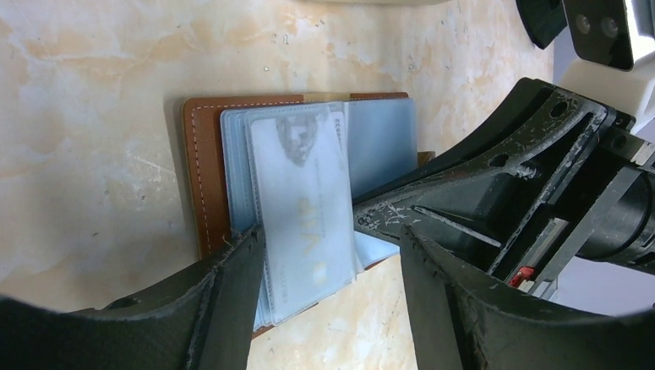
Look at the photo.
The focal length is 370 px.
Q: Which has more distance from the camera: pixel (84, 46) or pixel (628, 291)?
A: pixel (628, 291)
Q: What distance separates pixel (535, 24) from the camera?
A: 437 mm
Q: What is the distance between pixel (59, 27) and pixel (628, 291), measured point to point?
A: 822 mm
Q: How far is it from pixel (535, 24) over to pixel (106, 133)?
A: 488 mm
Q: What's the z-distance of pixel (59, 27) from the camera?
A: 106 mm
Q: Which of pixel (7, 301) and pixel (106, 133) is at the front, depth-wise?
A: pixel (7, 301)
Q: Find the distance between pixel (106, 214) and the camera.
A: 118 mm
